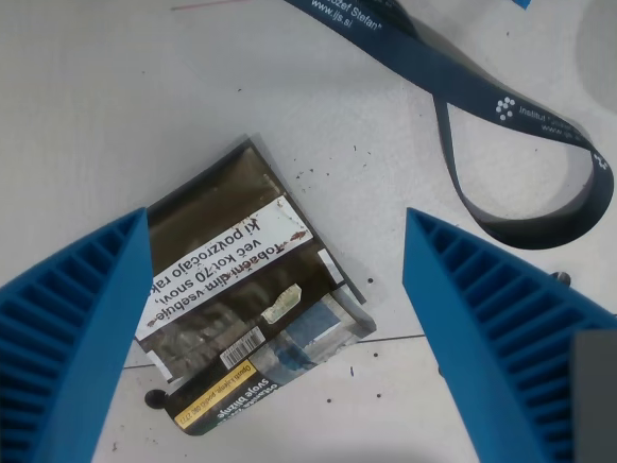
Going to the lanyard after the dark pouch, would the gripper head right or left?
Right.
Would cropping away the left half of this picture keep the lanyard in view?
Yes.
